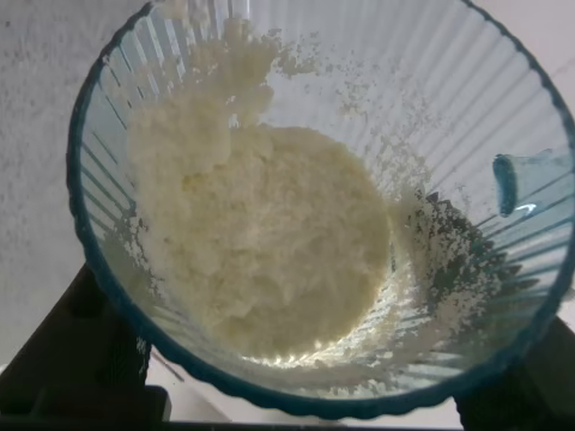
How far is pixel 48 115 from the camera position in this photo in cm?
26.5

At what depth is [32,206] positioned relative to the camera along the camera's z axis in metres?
0.325

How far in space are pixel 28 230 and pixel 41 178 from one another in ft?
0.227

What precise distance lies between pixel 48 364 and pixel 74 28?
0.237 meters

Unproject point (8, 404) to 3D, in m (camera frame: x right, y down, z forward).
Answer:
(-0.046, 0.031, 0.060)

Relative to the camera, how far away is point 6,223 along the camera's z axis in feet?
1.012

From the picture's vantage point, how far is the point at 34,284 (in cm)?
43.6

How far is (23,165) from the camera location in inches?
10.89

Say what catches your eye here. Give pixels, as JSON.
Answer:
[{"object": "cup", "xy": [526, 120]}]

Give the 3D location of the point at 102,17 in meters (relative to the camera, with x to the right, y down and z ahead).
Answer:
(-0.121, -0.130, 0.245)

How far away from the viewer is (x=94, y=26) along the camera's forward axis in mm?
245

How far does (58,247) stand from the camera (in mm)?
425

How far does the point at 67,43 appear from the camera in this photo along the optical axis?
23.5 cm
